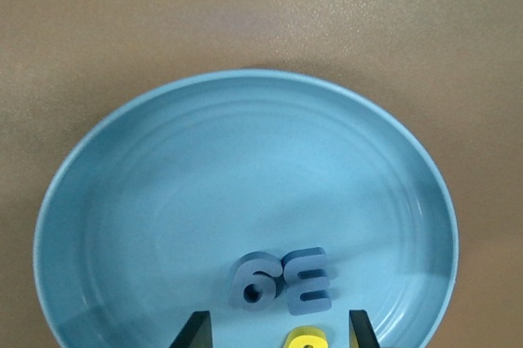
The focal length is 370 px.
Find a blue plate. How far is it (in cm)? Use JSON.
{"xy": [219, 167], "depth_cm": 17.6}
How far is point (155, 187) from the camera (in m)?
0.175
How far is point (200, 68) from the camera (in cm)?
16.4
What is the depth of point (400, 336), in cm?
20.7
